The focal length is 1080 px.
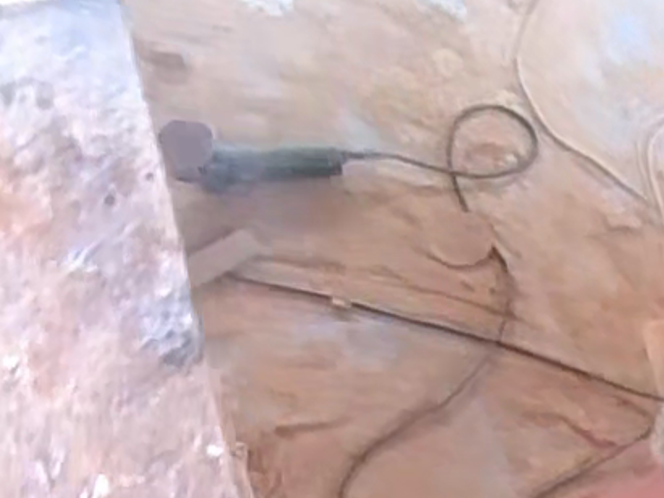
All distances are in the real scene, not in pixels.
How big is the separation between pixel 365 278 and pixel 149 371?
0.91 metres

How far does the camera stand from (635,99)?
174.5cm

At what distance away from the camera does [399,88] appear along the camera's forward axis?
1.74 m

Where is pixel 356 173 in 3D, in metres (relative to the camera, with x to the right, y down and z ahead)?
(0.037, -0.114, 1.657)

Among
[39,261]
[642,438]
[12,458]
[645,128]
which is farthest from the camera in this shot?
[645,128]

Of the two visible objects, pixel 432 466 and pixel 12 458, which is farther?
pixel 432 466

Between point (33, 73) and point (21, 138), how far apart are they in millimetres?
66

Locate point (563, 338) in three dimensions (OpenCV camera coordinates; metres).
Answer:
(0.327, 0.127, 1.530)

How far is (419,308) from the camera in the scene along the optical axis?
1.54 metres

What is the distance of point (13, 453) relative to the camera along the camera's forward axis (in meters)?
0.64

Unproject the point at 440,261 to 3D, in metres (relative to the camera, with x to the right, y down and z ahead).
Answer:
(0.159, 0.018, 1.590)

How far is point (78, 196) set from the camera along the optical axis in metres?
0.76

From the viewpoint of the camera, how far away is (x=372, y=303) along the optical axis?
1.54 metres

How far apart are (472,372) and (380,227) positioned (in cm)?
26.5

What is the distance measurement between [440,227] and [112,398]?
1.02 meters

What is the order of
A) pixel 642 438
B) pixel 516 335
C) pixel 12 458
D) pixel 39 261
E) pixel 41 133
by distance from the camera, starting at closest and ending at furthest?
pixel 12 458 < pixel 39 261 < pixel 41 133 < pixel 642 438 < pixel 516 335

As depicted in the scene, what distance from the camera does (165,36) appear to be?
182.2 centimetres

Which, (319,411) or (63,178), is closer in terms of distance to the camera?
(63,178)

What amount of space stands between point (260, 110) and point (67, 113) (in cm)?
91.6

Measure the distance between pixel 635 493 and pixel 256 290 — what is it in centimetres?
58.4

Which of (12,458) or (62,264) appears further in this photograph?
(62,264)

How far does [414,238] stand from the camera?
161.1 centimetres

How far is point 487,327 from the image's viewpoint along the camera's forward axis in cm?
153.8
